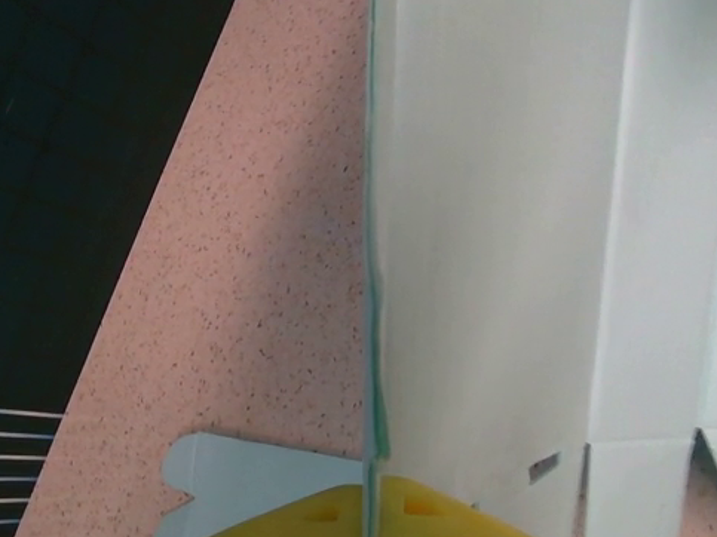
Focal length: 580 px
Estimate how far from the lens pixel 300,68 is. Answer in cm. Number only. 40.9
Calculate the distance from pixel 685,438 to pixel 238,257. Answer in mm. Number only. 290
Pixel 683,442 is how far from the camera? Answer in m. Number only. 0.177
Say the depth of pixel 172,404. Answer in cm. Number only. 39.0
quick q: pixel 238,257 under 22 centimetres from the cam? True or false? False
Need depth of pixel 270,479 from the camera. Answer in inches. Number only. 12.6
